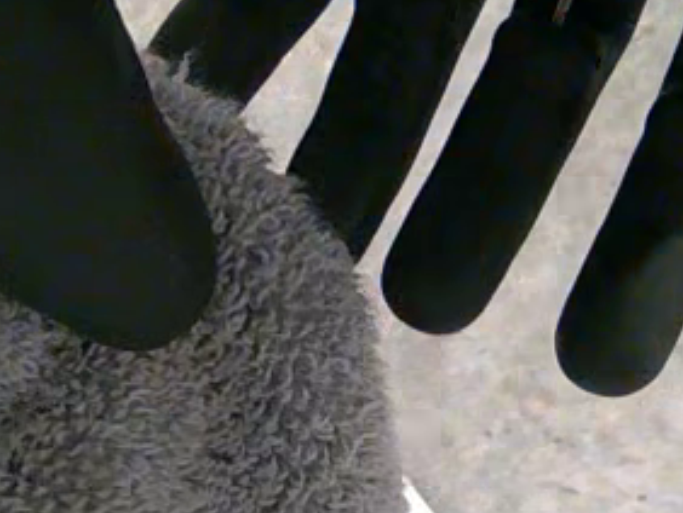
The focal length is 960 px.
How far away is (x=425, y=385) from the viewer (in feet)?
1.89

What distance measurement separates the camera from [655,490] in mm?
503

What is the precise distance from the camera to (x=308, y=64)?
2.122ft

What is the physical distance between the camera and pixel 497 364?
55.6 centimetres

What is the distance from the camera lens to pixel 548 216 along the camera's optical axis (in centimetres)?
55.5

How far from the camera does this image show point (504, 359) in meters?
0.56

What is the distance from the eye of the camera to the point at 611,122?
0.55 m

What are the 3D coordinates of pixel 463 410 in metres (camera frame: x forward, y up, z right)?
(0.561, -0.091, 0.072)

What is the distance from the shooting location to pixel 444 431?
565 mm

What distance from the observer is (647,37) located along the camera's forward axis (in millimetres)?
548
